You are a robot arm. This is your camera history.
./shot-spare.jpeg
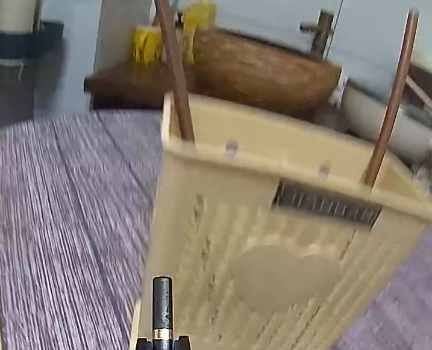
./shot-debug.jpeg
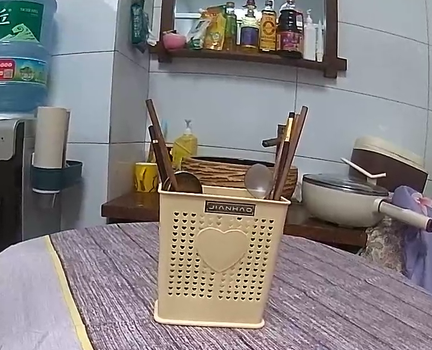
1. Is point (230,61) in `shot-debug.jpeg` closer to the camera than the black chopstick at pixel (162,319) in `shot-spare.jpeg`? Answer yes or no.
No
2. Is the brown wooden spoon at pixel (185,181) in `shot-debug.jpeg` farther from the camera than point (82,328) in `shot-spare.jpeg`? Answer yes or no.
Yes
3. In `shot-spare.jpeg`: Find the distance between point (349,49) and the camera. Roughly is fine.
1117 mm
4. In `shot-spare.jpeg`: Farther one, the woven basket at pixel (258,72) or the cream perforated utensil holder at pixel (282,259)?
The woven basket
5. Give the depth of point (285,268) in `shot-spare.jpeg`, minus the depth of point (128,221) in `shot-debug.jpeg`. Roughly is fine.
-899 mm
